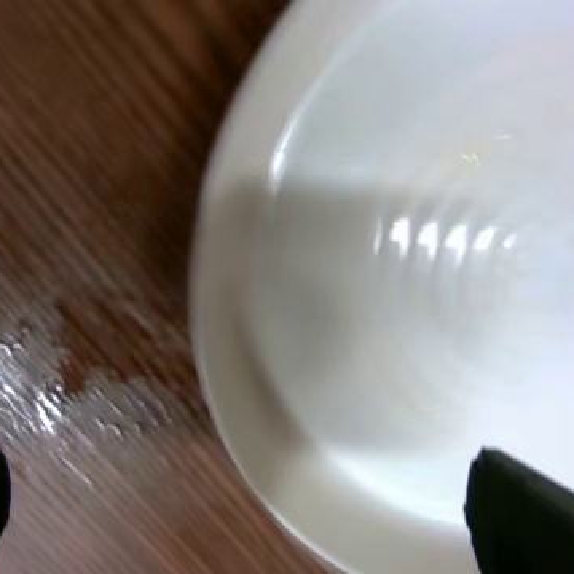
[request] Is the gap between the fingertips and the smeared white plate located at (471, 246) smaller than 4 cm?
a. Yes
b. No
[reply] b
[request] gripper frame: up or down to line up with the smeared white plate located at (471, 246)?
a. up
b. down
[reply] a
